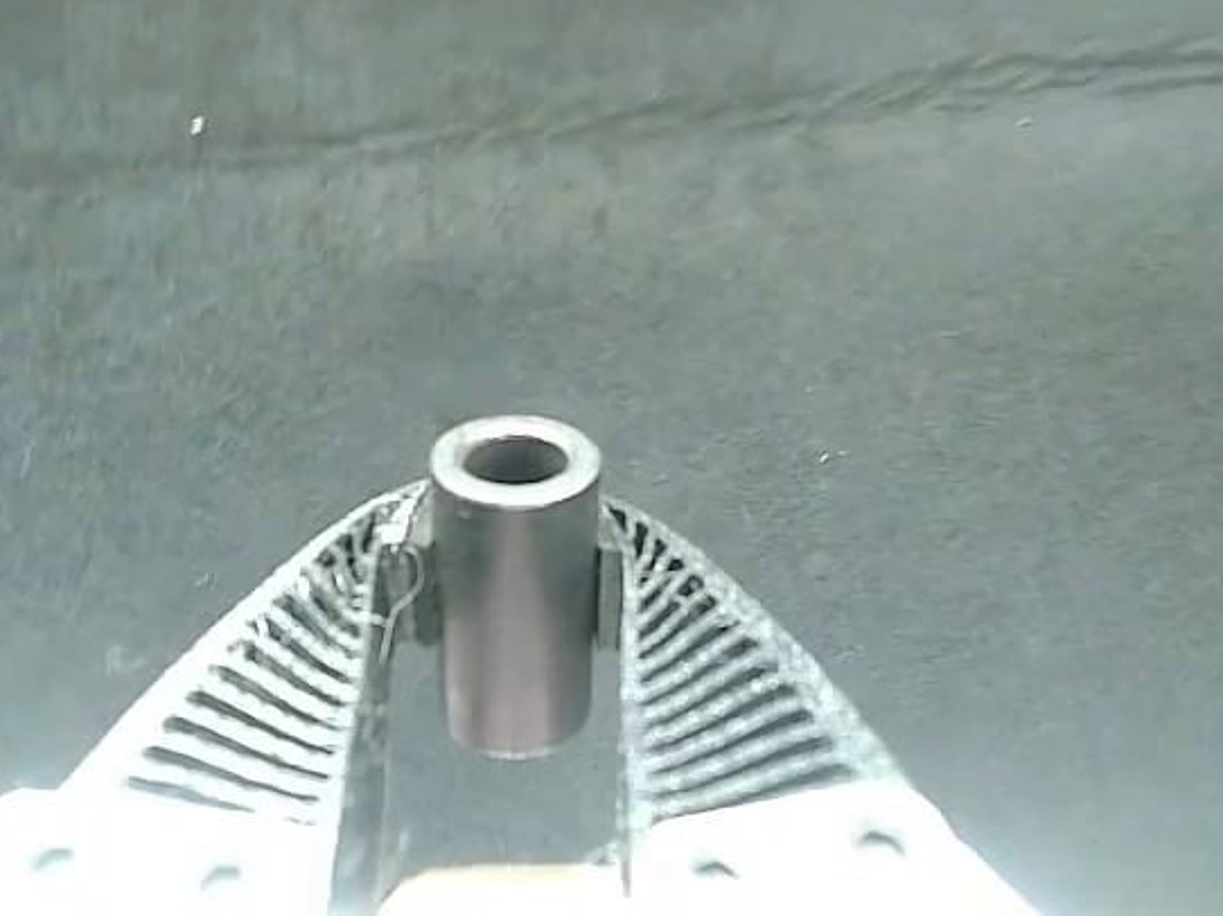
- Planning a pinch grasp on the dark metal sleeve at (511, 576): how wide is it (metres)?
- 0.020 metres
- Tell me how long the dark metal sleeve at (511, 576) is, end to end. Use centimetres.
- 4.3 centimetres
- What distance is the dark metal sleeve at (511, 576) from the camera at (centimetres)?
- 11.8 centimetres
